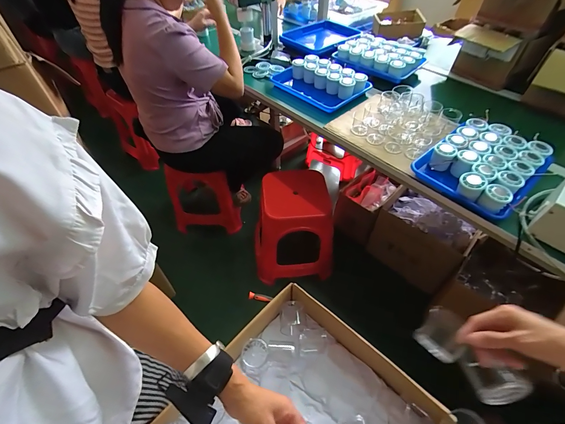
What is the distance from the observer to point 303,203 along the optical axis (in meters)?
1.141

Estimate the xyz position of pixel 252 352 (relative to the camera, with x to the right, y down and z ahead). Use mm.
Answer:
(-60, 277, 562)

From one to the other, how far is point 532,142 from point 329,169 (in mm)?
1141

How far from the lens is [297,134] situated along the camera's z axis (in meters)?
1.788

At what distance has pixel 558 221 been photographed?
598mm

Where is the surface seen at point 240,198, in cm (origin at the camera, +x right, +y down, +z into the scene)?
(-22.0, -7.1, 150.2)

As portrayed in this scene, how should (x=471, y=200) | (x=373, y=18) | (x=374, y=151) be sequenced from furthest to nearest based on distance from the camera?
(x=373, y=18) → (x=374, y=151) → (x=471, y=200)

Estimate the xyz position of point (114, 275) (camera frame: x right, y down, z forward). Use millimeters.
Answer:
(-169, 64, 286)

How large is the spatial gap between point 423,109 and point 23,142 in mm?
952

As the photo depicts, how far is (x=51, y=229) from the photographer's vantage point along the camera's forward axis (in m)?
0.185

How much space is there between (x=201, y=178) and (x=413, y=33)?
1.186 meters

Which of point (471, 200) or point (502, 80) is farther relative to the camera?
point (502, 80)

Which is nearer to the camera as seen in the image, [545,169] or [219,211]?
[545,169]

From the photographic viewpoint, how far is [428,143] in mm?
806

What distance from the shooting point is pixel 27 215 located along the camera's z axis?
0.178 m

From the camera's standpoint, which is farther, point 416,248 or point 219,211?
point 219,211

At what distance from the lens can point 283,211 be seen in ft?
3.684

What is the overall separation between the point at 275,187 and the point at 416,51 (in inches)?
30.69

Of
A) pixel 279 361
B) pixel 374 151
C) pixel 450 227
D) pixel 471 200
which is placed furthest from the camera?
pixel 450 227

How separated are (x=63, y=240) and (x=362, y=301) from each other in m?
1.520

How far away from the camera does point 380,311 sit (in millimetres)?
1476

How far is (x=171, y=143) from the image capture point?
1107 mm

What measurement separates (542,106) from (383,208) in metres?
0.627
